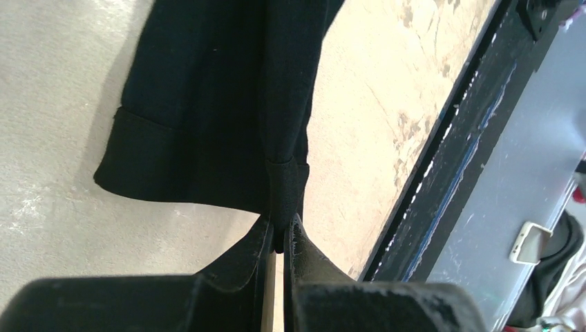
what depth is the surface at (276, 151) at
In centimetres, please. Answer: 14.1 centimetres.
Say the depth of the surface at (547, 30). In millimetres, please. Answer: 375 millimetres.
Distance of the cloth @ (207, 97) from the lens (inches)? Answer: 6.7 inches.
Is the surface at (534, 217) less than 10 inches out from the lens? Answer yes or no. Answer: No.
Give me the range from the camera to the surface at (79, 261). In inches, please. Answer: 6.3 inches.
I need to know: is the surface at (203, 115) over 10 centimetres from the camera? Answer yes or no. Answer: Yes.
